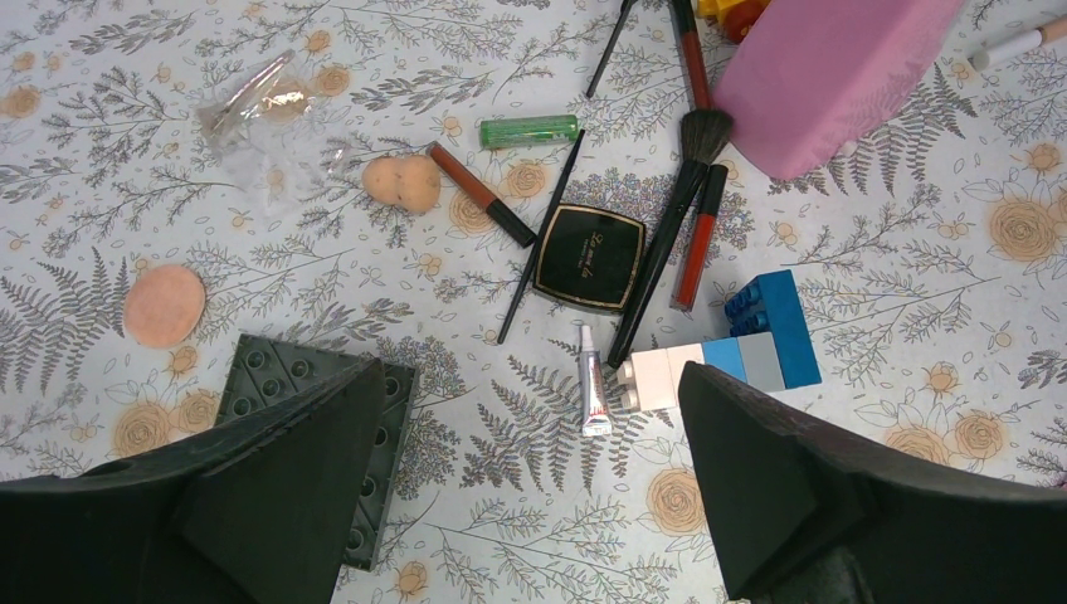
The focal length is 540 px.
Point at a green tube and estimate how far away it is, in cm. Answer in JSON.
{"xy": [554, 128], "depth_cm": 37.9}
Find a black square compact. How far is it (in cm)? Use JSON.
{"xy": [594, 239], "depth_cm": 35.5}
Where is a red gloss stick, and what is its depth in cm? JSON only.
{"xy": [716, 176], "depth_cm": 36.5}
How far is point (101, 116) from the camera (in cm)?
42.8
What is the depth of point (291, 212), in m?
0.397
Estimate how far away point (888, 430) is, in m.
0.334
